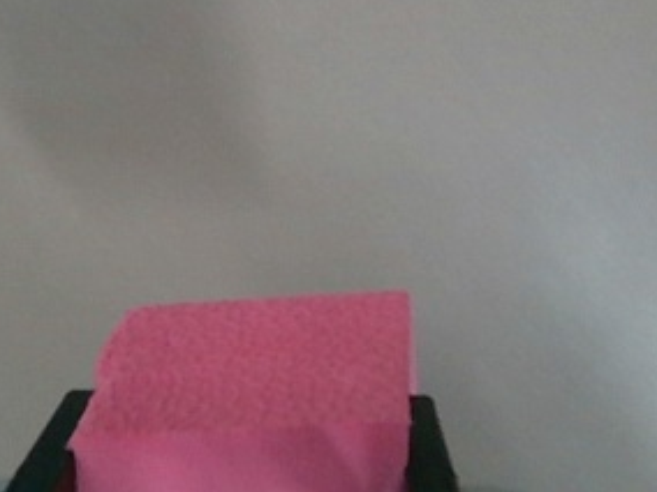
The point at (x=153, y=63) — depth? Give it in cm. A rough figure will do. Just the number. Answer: 30
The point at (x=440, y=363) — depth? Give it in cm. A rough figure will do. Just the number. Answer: 34
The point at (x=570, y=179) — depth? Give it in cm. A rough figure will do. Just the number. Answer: 32
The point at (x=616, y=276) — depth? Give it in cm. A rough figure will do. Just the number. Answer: 33
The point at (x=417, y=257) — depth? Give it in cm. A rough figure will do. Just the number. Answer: 32
